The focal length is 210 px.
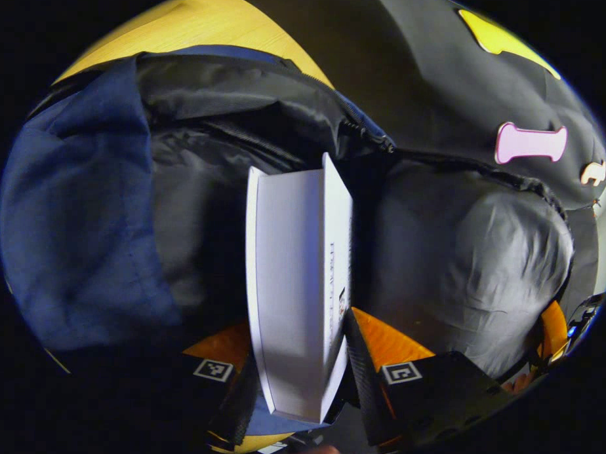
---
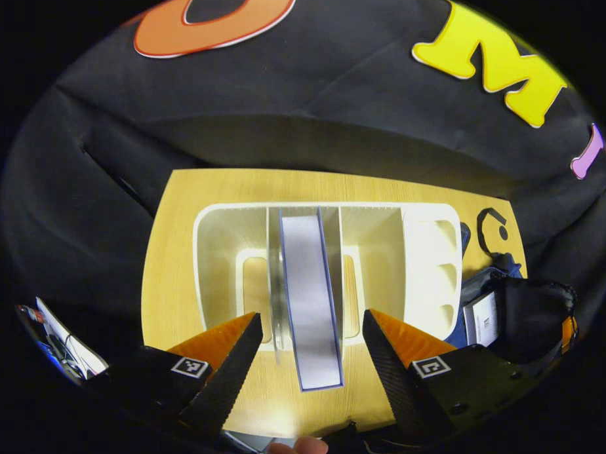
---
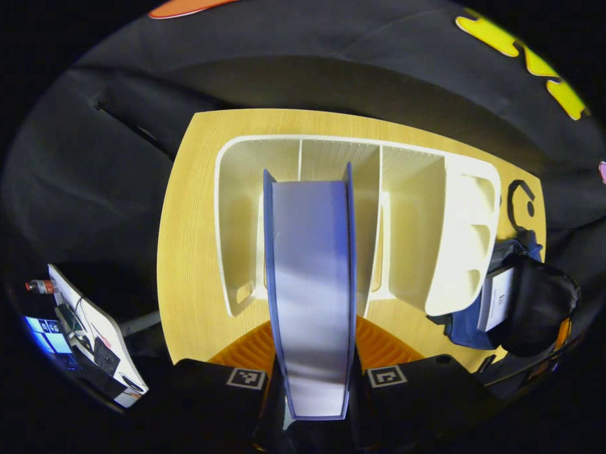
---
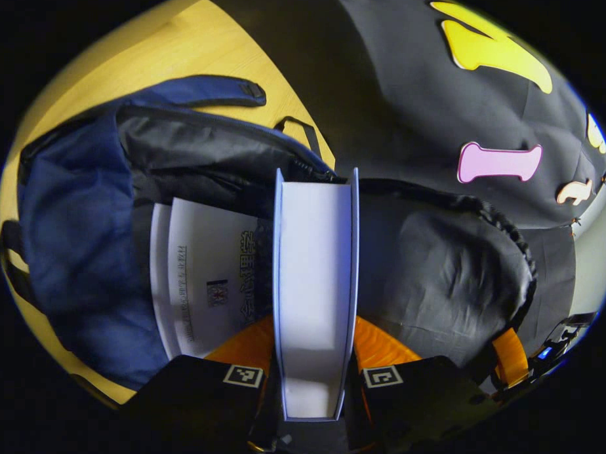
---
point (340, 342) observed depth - 9 cm
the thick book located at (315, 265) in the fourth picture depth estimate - 10 cm
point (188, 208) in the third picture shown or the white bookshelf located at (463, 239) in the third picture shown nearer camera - the white bookshelf located at (463, 239) in the third picture shown
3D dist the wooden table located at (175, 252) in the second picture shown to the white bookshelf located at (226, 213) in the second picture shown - 21 cm
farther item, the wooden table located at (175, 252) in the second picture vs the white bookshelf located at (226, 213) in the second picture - the wooden table
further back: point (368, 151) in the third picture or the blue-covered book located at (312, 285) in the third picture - point (368, 151) in the third picture
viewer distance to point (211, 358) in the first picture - 6 cm
